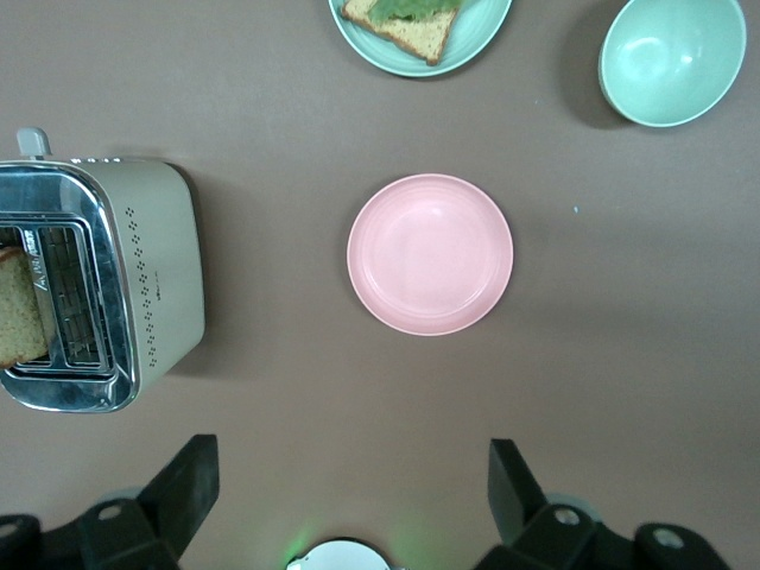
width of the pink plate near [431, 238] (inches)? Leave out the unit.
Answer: 8
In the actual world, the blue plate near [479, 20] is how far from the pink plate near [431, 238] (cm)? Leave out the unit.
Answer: 24
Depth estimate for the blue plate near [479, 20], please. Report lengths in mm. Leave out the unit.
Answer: 489
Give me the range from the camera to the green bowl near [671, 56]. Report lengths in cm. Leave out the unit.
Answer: 49
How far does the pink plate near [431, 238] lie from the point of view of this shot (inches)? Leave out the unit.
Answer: 22
